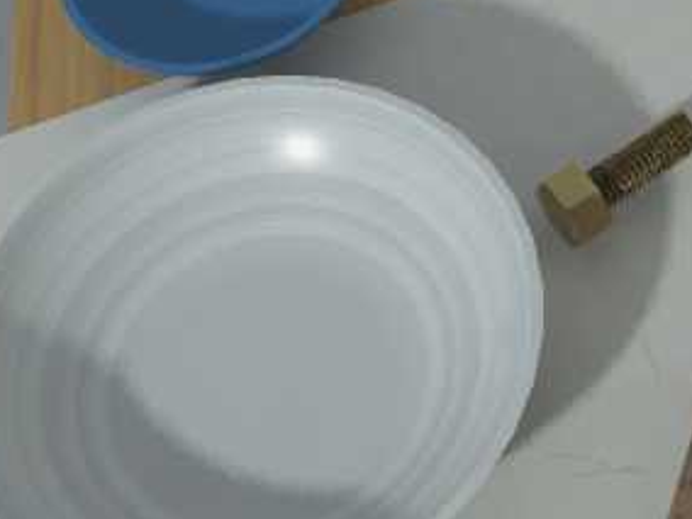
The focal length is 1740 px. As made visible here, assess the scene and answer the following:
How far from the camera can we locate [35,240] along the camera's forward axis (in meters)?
0.45

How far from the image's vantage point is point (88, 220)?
46.0cm

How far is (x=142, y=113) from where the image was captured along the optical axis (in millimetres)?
459

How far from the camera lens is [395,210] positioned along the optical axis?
451 mm

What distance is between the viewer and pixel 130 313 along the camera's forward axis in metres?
0.46

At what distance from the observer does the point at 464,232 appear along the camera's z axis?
1.429ft

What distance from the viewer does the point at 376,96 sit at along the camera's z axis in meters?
0.45
